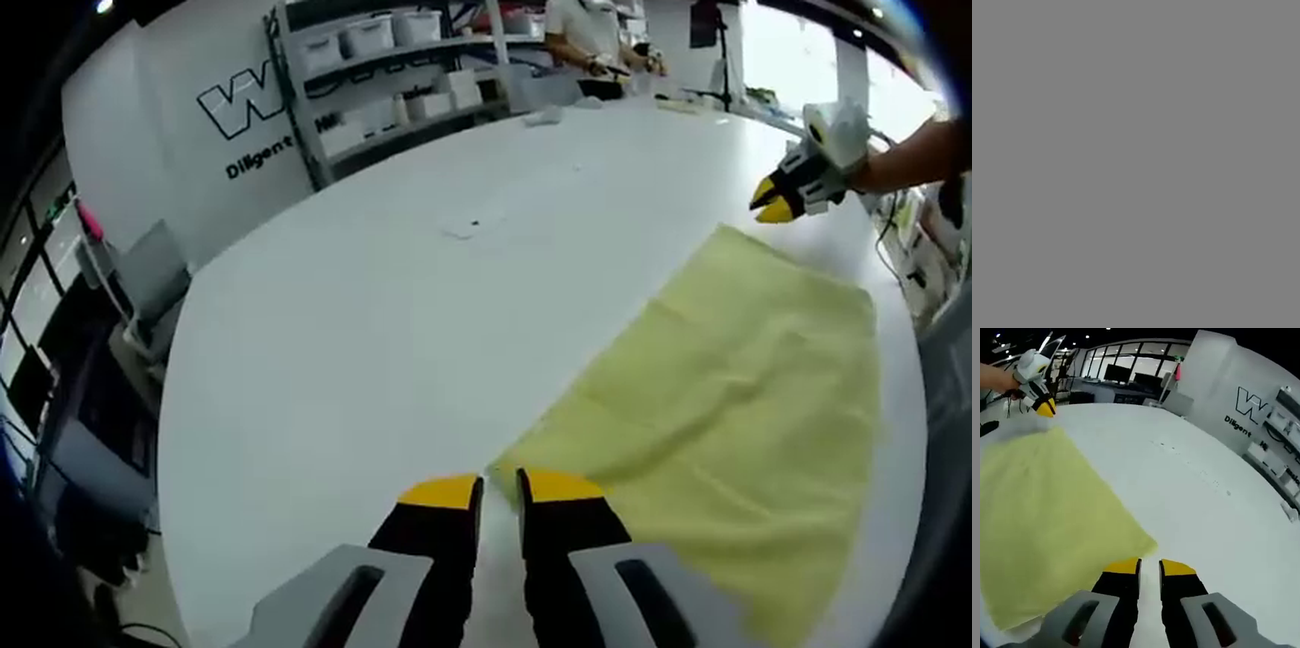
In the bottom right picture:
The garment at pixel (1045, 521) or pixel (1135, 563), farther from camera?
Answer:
the garment at pixel (1045, 521)
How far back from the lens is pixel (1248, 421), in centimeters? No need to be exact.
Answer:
161 cm
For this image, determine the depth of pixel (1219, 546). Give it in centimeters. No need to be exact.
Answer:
18 cm
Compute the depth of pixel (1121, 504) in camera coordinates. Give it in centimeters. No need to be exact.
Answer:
19 cm
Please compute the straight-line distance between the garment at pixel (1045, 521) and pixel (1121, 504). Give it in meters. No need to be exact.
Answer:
0.11 m
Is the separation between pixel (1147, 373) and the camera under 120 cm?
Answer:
no
